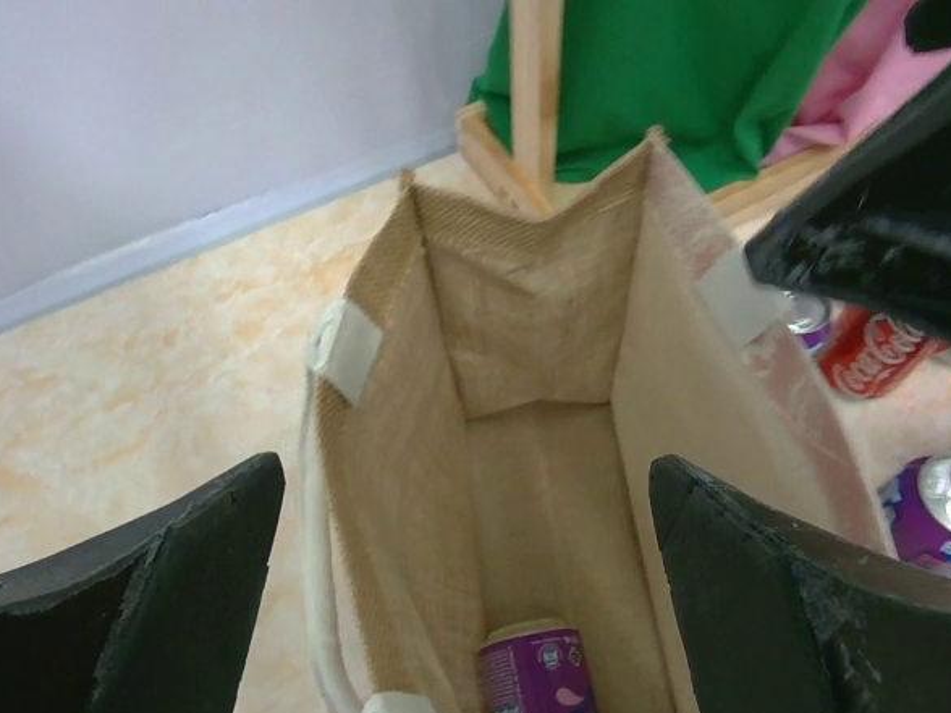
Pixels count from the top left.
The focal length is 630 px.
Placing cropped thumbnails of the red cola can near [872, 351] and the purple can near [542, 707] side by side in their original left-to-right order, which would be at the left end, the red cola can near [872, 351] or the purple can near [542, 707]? the purple can
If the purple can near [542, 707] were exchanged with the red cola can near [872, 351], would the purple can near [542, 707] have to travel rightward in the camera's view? yes
